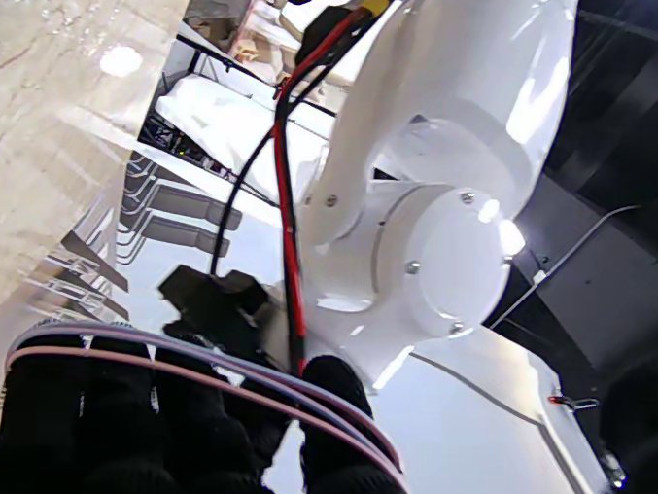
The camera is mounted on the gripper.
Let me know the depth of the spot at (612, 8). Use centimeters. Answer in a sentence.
The distance from the camera to the spot at (612, 8) is 438.3cm.
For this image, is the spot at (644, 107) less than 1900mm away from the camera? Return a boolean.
false
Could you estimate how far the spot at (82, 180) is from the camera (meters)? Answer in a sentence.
Along the camera's viewing axis, the spot at (82, 180) is 0.742m out.
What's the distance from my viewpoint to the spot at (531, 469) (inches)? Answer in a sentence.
The camera sees the spot at (531, 469) at a depth of 46.9in.
